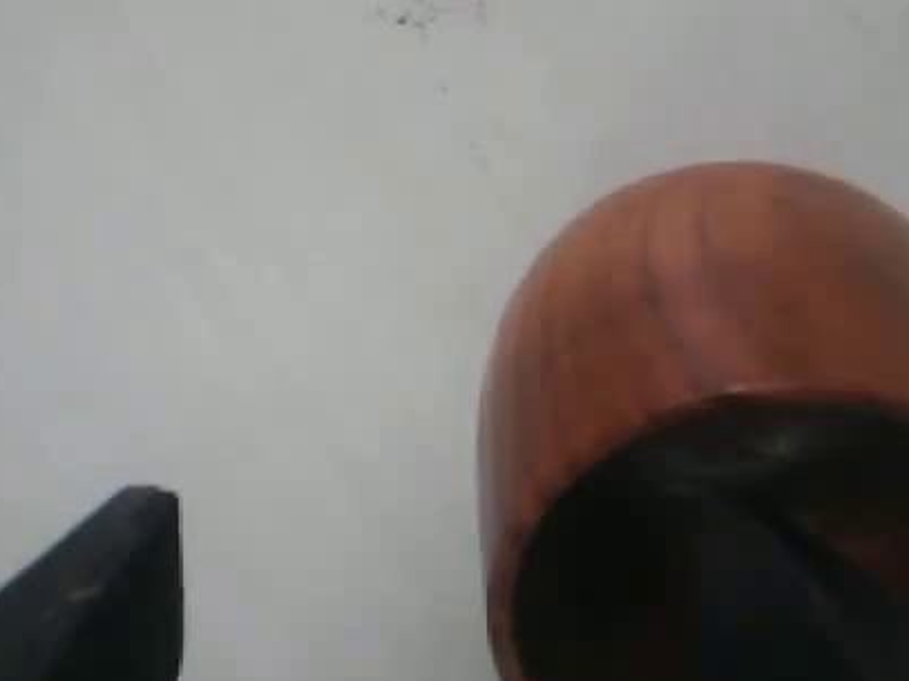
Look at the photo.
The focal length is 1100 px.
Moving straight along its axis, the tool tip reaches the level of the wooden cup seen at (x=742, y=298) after 14 mm.
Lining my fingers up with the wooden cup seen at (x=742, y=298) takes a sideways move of 34 mm right.
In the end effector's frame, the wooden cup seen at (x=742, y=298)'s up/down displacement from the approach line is 26 mm up.
